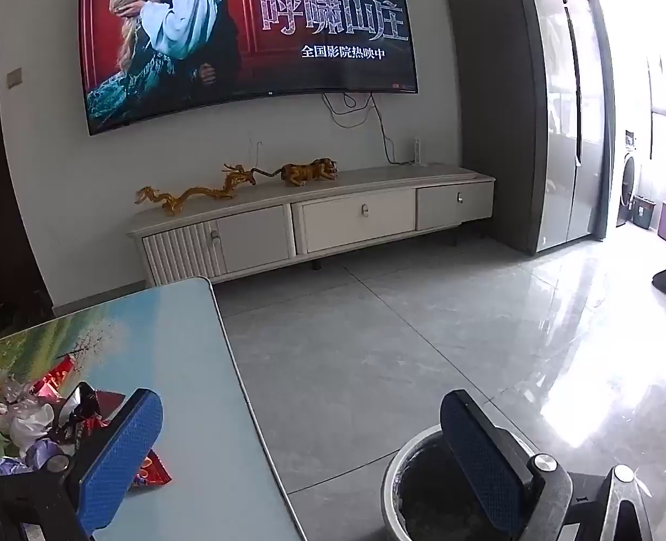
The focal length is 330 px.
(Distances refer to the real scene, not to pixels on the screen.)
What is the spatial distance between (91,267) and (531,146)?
2.21 metres

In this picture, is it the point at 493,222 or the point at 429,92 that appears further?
the point at 493,222

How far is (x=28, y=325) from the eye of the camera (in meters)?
1.20

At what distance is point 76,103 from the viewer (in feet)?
3.10

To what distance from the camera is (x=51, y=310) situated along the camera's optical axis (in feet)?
4.24

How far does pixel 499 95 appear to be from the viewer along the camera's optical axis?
1.45 m

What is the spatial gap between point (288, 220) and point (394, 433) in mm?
870

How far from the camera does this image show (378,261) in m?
1.59

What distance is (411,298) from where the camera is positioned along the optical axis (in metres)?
1.28

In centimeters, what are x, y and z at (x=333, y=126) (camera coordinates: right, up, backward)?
(1.3, 69.4, -150.1)

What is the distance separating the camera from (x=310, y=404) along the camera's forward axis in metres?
0.83

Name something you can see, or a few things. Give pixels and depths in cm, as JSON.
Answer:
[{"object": "bin", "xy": [437, 511], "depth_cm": 46.4}]

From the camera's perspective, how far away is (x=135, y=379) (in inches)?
11.96

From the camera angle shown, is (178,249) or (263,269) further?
(263,269)

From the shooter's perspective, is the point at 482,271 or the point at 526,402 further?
the point at 482,271

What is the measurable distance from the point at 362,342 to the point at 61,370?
88.8 cm

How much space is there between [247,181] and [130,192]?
0.52 metres

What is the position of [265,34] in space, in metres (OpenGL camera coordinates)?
(-0.252, 1.007, -1.125)
